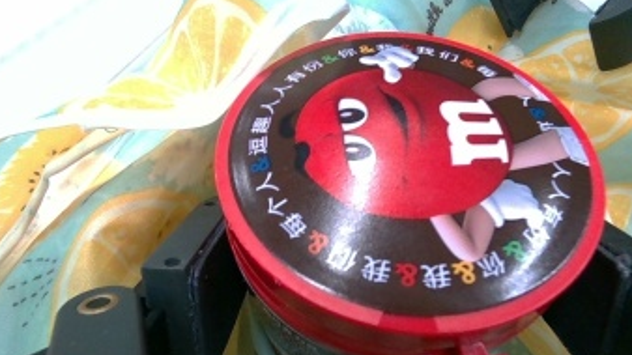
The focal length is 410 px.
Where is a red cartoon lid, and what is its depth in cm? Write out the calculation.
Position in the image: (410, 172)
Endpoints: (230, 229), (593, 154)
Size in pixels = √((593 - 230)² + (229 - 154)²) = 371 px
True size ≈ 6.3 cm
Depth = focal length × true size / size in pixels = 410 × 6.3 / 371 = 7.0 cm
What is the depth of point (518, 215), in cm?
6.3
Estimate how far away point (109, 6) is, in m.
0.199
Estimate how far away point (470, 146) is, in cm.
7.0
